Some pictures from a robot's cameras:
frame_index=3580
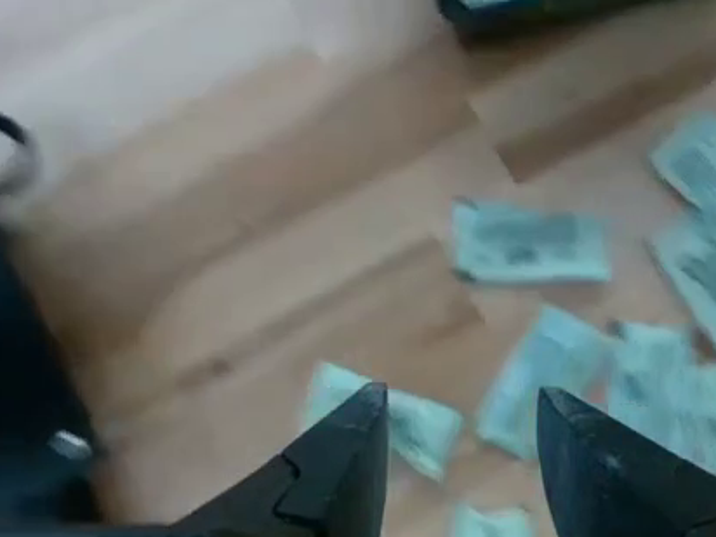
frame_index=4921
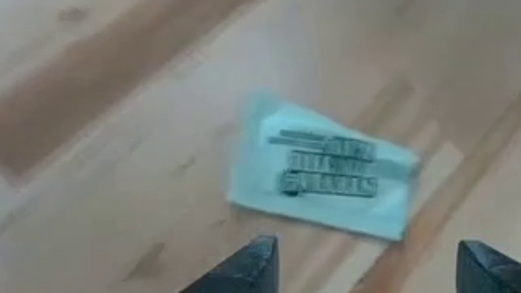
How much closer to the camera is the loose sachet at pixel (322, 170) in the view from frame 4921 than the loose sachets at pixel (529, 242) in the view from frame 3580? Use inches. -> 2.9 in
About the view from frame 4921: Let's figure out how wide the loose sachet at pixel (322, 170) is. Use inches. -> 1.3 in
